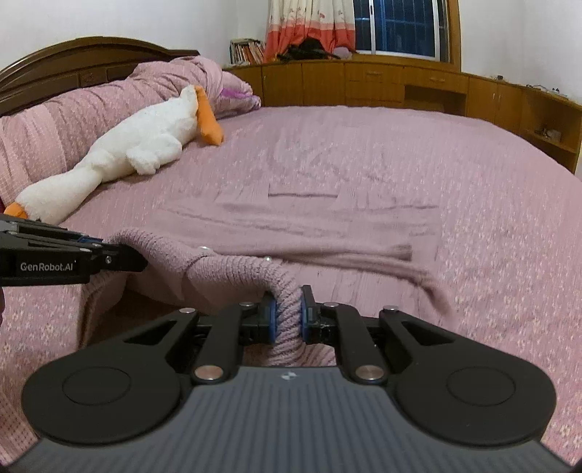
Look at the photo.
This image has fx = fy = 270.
How much farther than point (171, 216) is point (417, 142) from the camera? Answer in a sentence.

It's 352 mm farther away.

How much farther than point (388, 350) is point (191, 277) from the camera? Answer in a sentence.

It's 77 mm farther away.

How much farther than point (290, 288) is point (327, 60) from the camera? Answer in a sentence.

It's 1977 mm farther away.

Estimate the camera's range to point (131, 208). Answer in a sentence.

I'd estimate 534 mm.

